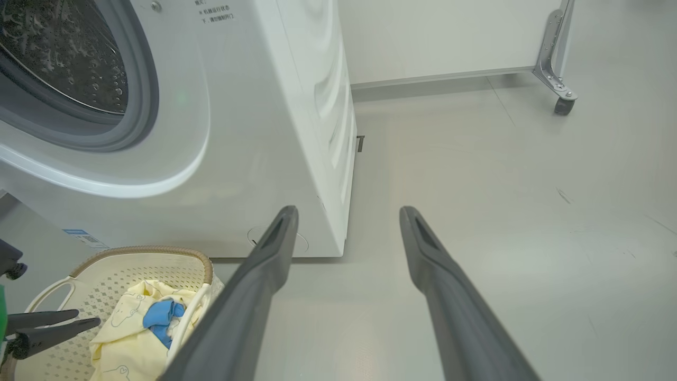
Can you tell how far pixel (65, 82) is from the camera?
Approx. 16 inches.

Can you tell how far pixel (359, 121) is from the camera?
Approx. 31 inches.

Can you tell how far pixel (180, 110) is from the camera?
Approx. 11 inches.

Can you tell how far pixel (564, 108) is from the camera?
Approx. 26 inches.

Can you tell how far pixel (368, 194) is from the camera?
Approx. 23 inches.

